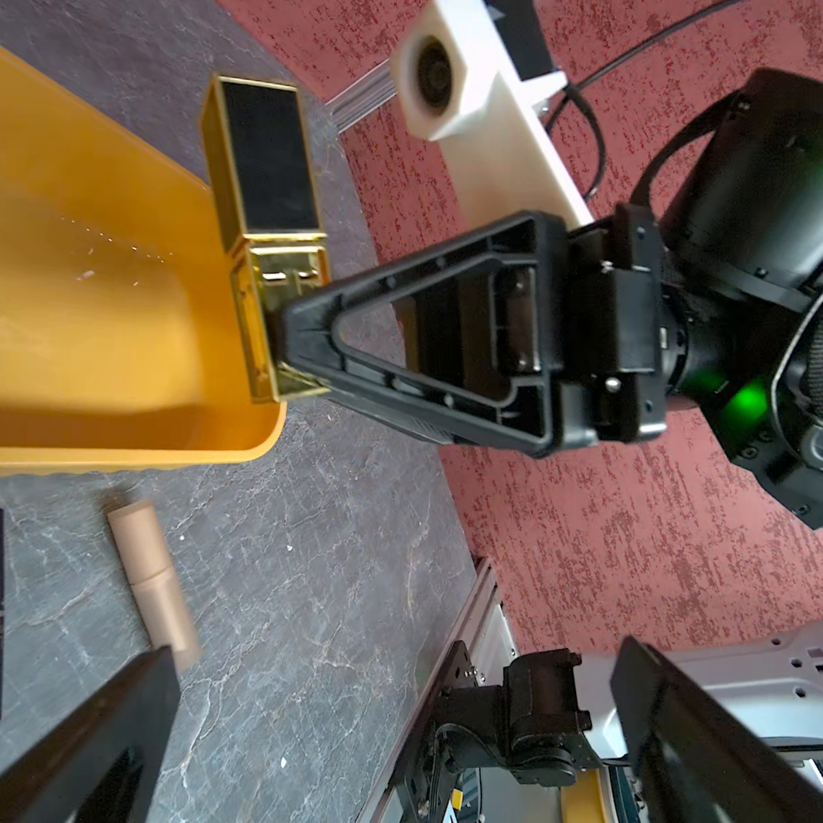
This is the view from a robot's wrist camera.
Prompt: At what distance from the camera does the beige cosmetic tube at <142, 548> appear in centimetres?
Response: 23.4cm.

